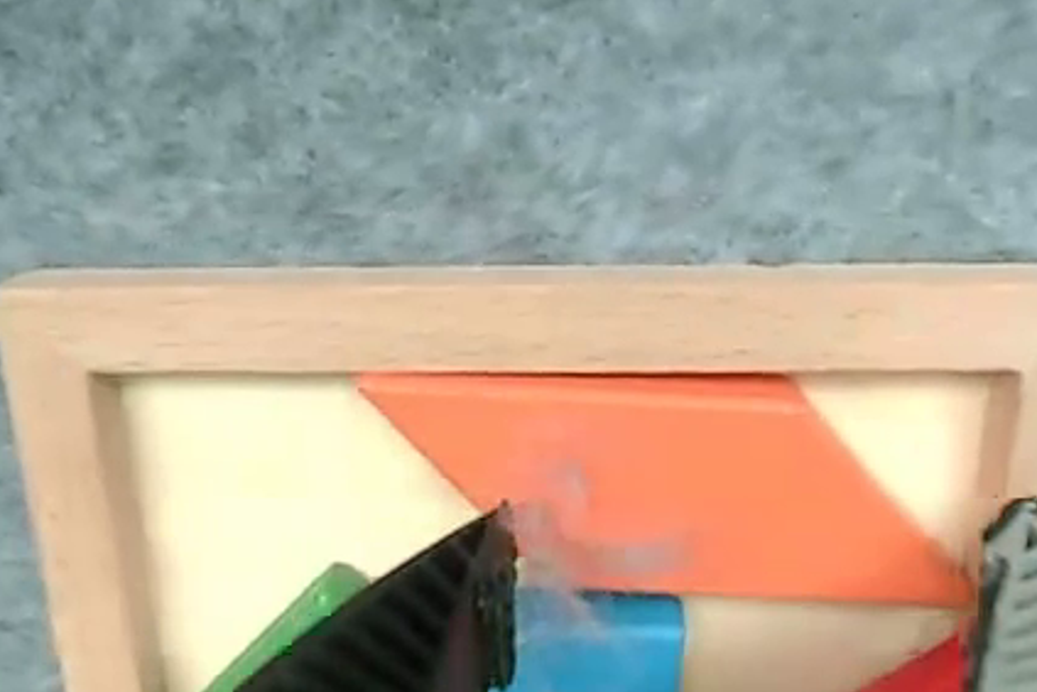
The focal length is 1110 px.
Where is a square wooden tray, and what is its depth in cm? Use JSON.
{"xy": [555, 320], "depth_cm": 11.9}
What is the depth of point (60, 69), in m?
0.118
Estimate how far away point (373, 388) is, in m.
0.123
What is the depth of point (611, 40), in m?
0.116
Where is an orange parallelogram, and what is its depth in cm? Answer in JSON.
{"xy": [665, 477], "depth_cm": 12.5}
